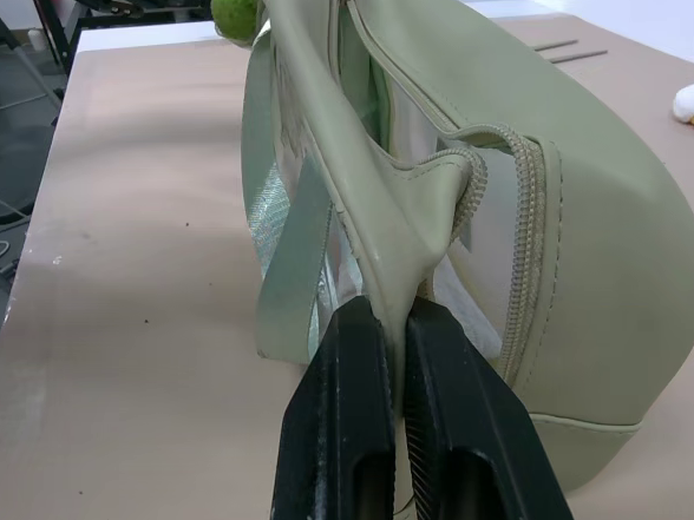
- Depth reading at the point at (58, 346)?
- 26.2 centimetres
- Now find how far the point at (549, 355) is from the point at (392, 498).
- 6.7 centimetres
- Guess how far the point at (64, 449) is from the lens.
- 21.6 centimetres
- If you measured straight from the point at (64, 449) to the point at (17, 399) with a ruler, what would you get?
- 4.6 centimetres
- Let me know how far beyond the point at (17, 399) the point at (164, 199) sits along the viewing direction.
- 14.0 centimetres
- Report the depth value at the point at (549, 355).
- 11.3 centimetres
- Depth of the point at (392, 498) from the viewer?
- 6.3 centimetres
- Guess how far the point at (34, 214) is from the lens.
- 35.8 centimetres
